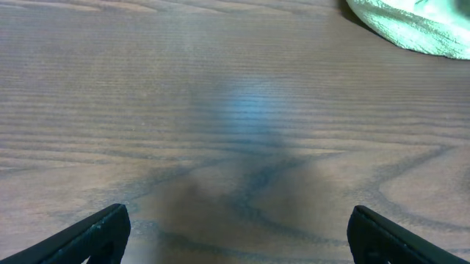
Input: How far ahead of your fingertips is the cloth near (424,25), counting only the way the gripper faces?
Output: 9.8 in
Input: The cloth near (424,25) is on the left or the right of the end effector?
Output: Right
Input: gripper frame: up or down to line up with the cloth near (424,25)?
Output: Up
